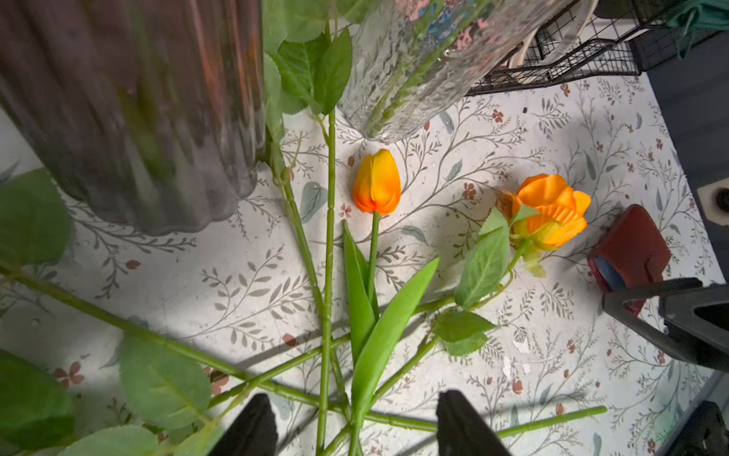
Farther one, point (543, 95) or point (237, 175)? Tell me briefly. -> Point (543, 95).
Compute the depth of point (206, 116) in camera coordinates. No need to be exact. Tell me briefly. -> Roughly 10 cm from the viewpoint.
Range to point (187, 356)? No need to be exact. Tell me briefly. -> Close to 17 cm.
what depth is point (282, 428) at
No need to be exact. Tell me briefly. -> About 19 cm.
